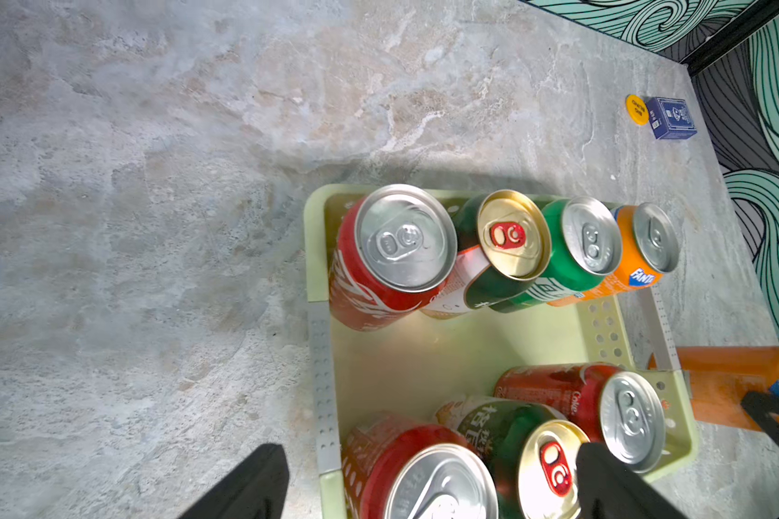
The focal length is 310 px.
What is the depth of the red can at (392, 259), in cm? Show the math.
True span ≈ 5.8 cm
Edge pixels: (336, 247), (449, 272)
Span in the image = sqrt((449 - 336)^2 + (272 - 247)^2) = 116 px
Distance = focal length * true span / span in the image = 310 * 5.8 / 116 = 15.5 cm
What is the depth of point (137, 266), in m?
0.205
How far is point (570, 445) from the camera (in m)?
0.165
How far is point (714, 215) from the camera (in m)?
0.529
